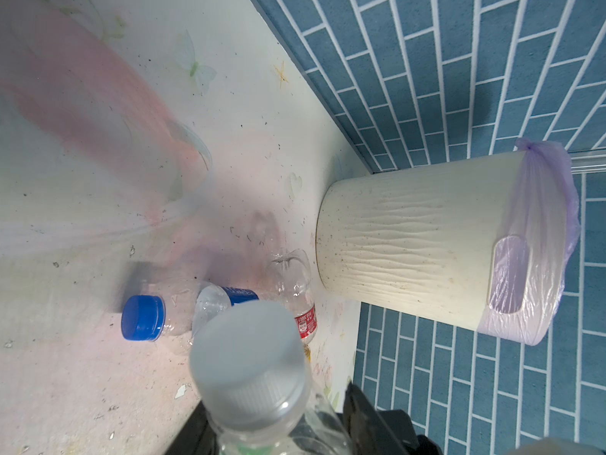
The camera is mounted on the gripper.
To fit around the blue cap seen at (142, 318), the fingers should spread 3.0 centimeters.
